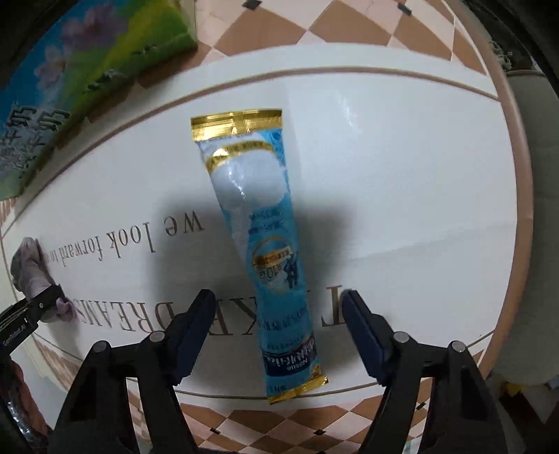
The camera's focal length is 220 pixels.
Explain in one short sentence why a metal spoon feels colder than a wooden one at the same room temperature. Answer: Metal conducts heat away from your hand faster than wood does.
How far is the surface at 365,320 from where the picture was taken in inches? Tell me briefly. Answer: The depth is 3.4 in.
how about the tabletop at 401,182, is it farther than 2 in from the camera
Reply YES or NO. Answer: YES
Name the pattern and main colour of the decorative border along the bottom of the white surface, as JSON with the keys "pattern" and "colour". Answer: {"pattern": "checkered diamonds", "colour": "brown"}
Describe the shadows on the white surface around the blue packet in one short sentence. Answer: Soft, blurry-edged shadows fall on the white surface around the packet.
is the camera less than 1.9 in away from the surface at 242,80
Reply YES or NO. Answer: NO
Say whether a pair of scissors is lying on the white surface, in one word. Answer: No
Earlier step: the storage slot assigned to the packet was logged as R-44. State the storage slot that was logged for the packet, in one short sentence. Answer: The packet's storage slot was logged as R-44.
